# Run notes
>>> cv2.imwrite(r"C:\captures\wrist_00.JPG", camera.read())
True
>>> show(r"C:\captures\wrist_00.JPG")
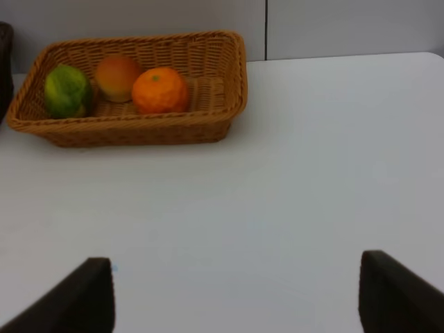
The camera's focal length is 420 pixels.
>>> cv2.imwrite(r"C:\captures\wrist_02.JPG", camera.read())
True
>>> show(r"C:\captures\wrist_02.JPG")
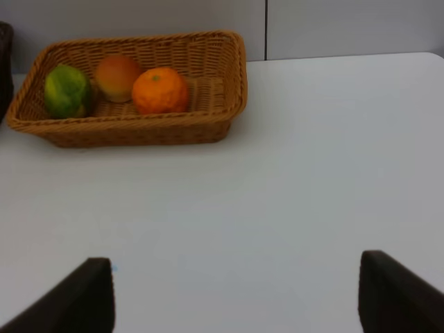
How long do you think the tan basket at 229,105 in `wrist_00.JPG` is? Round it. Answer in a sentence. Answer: A ruler laid along the tan basket at 229,105 in `wrist_00.JPG` would read about 0.30 m.
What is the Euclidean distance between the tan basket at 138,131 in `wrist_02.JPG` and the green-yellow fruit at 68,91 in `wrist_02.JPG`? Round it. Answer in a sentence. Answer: A string stretched from the tan basket at 138,131 in `wrist_02.JPG` to the green-yellow fruit at 68,91 in `wrist_02.JPG` would measure 0.11 m.
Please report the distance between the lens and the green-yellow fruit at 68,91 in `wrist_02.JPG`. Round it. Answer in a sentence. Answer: The green-yellow fruit at 68,91 in `wrist_02.JPG` sits 0.54 m from the camera.
